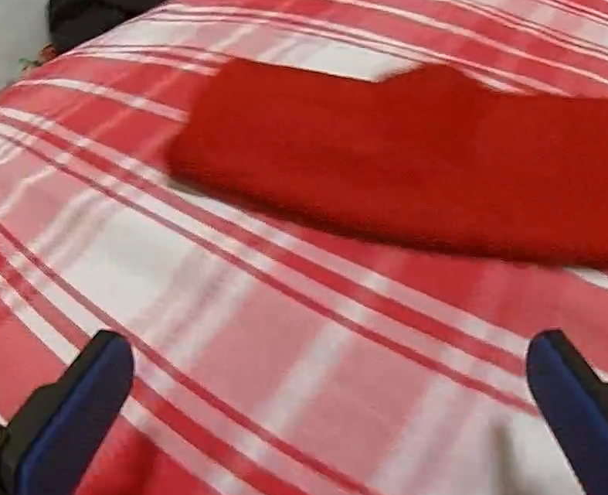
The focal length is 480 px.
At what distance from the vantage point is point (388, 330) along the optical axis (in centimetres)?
14.3

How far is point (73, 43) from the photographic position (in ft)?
4.194

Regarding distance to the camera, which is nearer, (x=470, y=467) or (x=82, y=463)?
(x=82, y=463)

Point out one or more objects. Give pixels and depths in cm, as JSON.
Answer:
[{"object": "bed", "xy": [263, 329], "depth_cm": 14.6}]

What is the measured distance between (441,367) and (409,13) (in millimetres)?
242

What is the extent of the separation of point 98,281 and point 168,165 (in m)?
0.060

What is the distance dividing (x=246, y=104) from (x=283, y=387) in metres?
0.136

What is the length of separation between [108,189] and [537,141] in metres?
0.192

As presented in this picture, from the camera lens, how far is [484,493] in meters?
0.108

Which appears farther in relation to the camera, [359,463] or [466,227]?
[466,227]

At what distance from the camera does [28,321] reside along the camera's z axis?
0.501ft

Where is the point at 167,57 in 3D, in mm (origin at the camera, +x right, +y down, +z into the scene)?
(-86, -116, 268)

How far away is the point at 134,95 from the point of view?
0.800 feet

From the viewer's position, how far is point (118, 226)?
0.181 meters

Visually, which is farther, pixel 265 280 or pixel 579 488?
pixel 265 280

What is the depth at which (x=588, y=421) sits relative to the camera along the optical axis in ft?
0.249

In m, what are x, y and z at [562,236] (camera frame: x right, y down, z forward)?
(0.094, -0.002, 0.154)

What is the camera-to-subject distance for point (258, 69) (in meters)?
0.235
